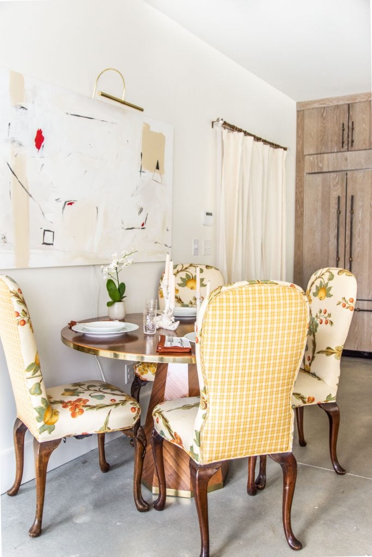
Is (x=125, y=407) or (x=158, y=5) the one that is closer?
(x=125, y=407)

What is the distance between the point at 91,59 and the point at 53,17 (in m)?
0.30

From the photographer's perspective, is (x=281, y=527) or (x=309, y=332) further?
(x=309, y=332)

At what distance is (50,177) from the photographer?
251 centimetres

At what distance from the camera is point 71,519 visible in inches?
81.7

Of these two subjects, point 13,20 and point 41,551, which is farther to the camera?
point 13,20

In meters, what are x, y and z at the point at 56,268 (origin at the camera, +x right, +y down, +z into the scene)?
(-0.67, -0.05, 2.58)

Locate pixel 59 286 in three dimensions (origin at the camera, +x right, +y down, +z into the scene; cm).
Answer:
(-66, 4, 260)

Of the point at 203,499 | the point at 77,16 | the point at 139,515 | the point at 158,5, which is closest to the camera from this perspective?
the point at 203,499

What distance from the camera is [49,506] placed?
2170 mm

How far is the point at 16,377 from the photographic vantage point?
2.04 m

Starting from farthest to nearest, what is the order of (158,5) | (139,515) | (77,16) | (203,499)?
1. (158,5)
2. (77,16)
3. (139,515)
4. (203,499)

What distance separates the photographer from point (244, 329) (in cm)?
165

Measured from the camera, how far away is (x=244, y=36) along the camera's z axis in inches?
141

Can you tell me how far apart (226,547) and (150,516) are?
0.37 meters

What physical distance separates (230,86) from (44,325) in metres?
2.62

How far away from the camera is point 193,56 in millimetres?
3600

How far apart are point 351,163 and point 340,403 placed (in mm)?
2506

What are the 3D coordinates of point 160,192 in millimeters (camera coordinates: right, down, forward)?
(-166, -572, 3277)

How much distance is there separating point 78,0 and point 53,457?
2399 mm

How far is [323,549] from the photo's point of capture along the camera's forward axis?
190 cm

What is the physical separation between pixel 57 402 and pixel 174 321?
0.79 metres

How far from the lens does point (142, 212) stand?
3129mm
